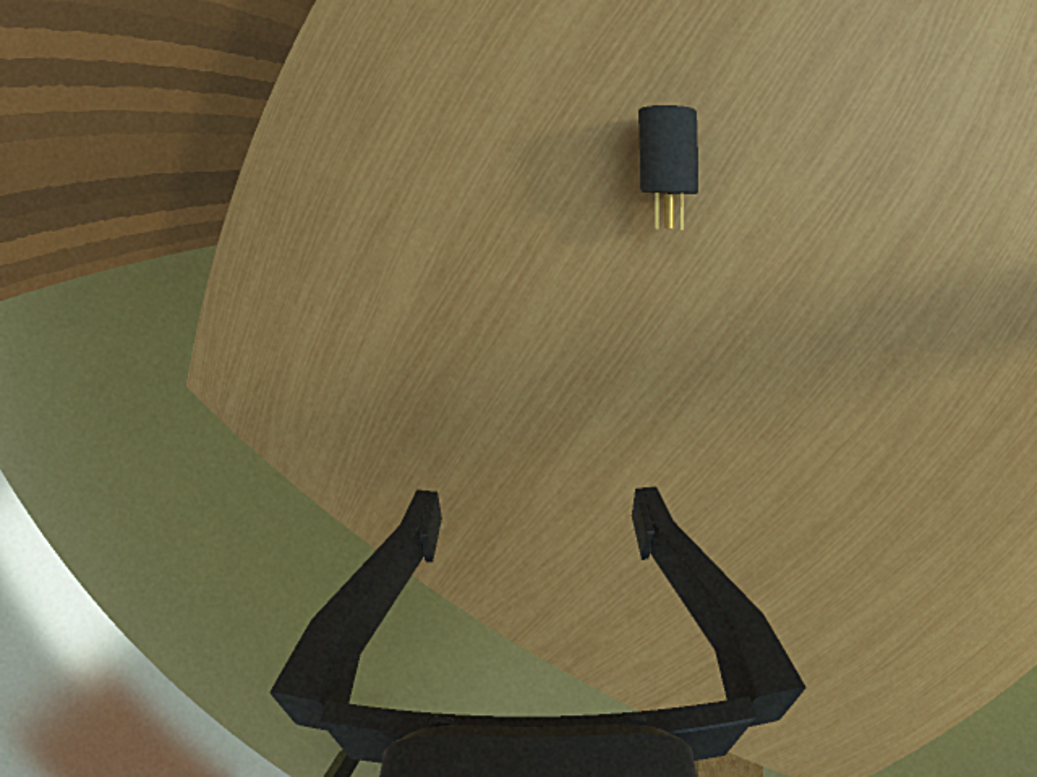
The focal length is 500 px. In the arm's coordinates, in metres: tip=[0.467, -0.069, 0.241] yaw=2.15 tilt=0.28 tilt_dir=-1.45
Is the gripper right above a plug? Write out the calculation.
Plug: at (668, 156)
Going straight down, the gripper lands at: (599, 361)
Offset right in the image: about 0.037 m
Offset up in the image: about 0.115 m
Image right, in the arm's axes = (cos(yaw), sin(yaw)) = (cos(2.15), sin(2.15)) = (-0.547, 0.837)
Image up, in the arm's axes = (-sin(yaw), cos(yaw)) = (-0.837, -0.547)
Move = offset right * image right + offset up * image up = 0.037 * (-0.547, 0.837) + 0.115 * (-0.837, -0.547) = (-0.116, -0.032) m
Goal = tip + move = (0.467, -0.069) + (-0.116, -0.032) = (0.351, -0.101) m
Distance to move = sqrt((-0.116)^2 + (-0.032)^2) = 0.120 m
Lined up (within 0.02 m)? 0.120 >= 0.02, so no
